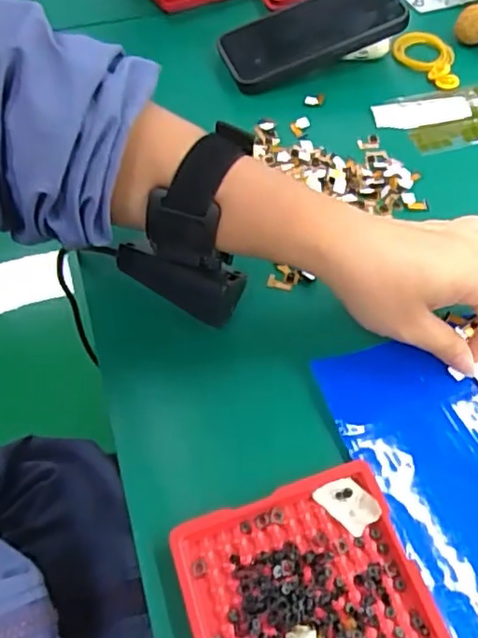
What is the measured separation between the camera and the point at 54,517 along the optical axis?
383 mm

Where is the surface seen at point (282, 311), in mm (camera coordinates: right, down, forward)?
(27, -5, 377)

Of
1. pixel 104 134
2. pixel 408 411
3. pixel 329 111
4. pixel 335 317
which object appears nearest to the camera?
pixel 104 134

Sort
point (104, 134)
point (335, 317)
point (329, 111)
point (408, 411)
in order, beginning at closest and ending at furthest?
1. point (104, 134)
2. point (408, 411)
3. point (335, 317)
4. point (329, 111)

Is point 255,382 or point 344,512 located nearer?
point 344,512

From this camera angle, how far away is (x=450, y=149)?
463 mm

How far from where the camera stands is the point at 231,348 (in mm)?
362

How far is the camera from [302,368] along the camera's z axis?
0.351 metres

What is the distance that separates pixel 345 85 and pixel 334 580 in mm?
387

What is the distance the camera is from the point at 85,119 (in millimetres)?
282

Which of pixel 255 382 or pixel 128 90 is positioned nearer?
pixel 128 90

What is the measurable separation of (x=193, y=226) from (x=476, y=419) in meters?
0.182

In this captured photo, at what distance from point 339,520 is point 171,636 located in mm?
87

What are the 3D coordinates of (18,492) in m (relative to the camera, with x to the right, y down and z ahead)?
(-0.128, 0.101, 0.392)

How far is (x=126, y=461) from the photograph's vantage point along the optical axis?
33.3 cm

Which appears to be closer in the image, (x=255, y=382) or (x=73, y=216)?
(x=73, y=216)

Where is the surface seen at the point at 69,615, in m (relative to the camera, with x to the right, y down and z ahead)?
(-0.088, 0.156, 0.358)

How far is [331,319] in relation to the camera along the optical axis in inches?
14.66

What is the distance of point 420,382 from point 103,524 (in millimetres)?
201

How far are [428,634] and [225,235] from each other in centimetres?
20.3

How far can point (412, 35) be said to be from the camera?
53.7 centimetres

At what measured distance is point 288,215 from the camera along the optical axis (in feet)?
0.970

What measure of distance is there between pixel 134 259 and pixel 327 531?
176 millimetres
